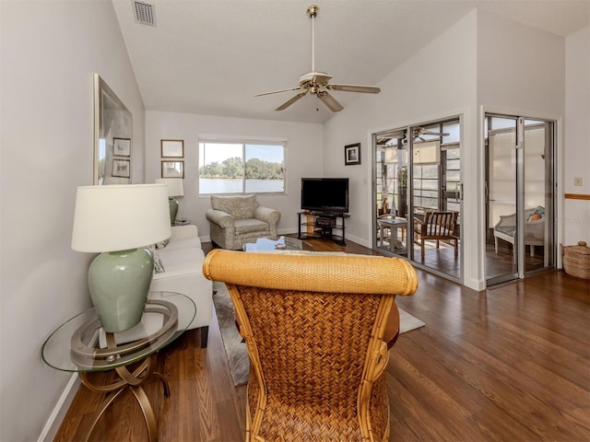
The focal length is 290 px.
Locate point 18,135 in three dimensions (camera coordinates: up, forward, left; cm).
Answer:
(34, 116, 110)

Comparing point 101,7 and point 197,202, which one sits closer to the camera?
point 101,7

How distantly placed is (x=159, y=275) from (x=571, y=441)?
90.7 inches

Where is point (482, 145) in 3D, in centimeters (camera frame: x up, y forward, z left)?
(77, 299, -193)

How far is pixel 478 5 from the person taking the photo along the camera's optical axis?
2.86 meters

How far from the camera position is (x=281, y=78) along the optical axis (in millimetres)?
4164

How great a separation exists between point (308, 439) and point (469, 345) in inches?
62.8

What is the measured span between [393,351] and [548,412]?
0.81 meters

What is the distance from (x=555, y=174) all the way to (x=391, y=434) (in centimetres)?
375

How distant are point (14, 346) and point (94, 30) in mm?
2187

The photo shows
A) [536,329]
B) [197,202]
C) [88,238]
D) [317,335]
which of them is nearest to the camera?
[317,335]

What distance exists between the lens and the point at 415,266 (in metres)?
3.90

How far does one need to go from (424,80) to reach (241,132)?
11.0ft

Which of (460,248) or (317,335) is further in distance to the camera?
(460,248)

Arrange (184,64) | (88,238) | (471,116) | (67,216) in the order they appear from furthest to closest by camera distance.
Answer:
(184,64)
(471,116)
(67,216)
(88,238)

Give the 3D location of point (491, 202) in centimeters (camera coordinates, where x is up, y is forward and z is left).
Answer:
(21, 322, -218)

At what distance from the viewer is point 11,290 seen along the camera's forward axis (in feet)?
3.61

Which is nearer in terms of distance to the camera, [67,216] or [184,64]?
[67,216]

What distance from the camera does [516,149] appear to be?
3.28 m

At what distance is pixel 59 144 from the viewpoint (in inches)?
60.5

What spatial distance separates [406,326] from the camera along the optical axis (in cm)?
234

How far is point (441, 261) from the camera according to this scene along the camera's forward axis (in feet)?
12.3

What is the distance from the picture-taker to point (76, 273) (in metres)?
1.73
